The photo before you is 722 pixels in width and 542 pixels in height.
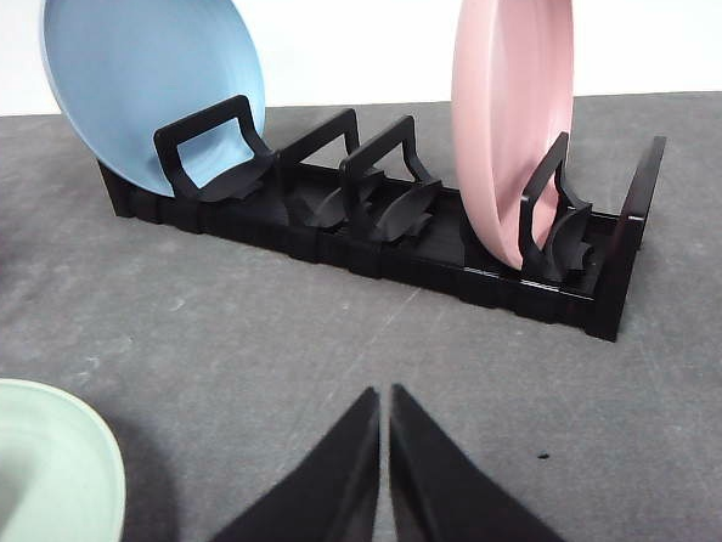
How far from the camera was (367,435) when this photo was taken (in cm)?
9.9

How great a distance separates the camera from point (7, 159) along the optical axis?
607 millimetres

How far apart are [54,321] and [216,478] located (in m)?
0.179

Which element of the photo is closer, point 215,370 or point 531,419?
point 531,419

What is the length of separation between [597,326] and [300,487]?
0.268 metres

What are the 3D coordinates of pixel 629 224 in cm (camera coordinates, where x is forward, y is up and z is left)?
(27.2, 2.4, -13.5)

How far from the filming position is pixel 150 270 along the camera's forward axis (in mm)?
403

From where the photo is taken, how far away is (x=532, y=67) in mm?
380

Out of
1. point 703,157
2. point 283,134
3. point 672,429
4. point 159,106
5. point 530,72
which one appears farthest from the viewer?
point 283,134

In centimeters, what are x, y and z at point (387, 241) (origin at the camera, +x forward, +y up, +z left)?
(37.8, 2.1, -1.8)

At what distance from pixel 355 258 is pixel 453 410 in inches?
5.44

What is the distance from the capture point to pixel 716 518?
21.6cm

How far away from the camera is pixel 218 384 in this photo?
300 millimetres

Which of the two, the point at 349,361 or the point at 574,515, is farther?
the point at 349,361

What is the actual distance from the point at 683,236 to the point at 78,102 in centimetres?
44.3

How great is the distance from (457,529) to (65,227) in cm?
47.5

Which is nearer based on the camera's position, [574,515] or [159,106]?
[574,515]

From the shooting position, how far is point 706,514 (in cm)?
21.8

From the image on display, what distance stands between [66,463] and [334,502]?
225mm

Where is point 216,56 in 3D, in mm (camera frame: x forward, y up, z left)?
(503, 193, 129)

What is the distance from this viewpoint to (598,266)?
358 mm

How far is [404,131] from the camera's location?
41.6cm

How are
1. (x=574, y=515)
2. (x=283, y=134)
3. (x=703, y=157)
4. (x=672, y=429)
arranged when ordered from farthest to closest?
(x=283, y=134) → (x=703, y=157) → (x=672, y=429) → (x=574, y=515)
